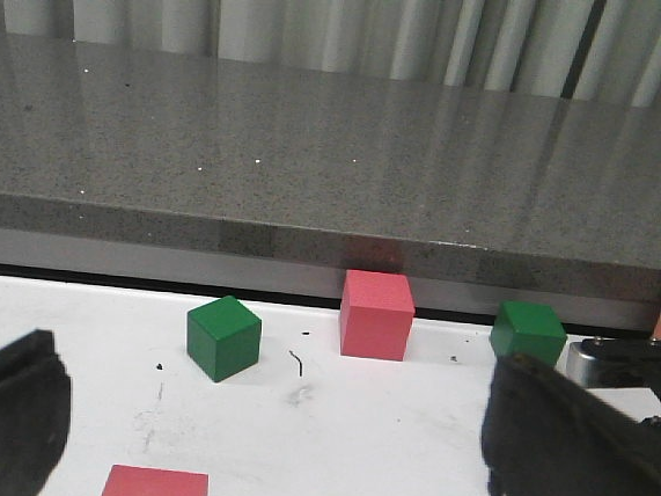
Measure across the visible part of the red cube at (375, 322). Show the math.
Real size ≈ 8.0 cm
Opposite edges: (372, 357), (381, 273)
Size in the image = √((381 - 372)² + (357 - 273)²) = 84 px
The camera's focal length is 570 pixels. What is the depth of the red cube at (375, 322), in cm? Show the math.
Depth = focal length · real size / size in the image = 570 · 8.0 / 84 = 54.3 cm
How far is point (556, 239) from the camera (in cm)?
57.8
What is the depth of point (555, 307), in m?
0.587
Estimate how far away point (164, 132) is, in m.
0.721
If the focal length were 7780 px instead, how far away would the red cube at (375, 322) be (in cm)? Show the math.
Depth = focal length · real size / size in the image = 7780 · 8.0 / 84 = 741.0 cm
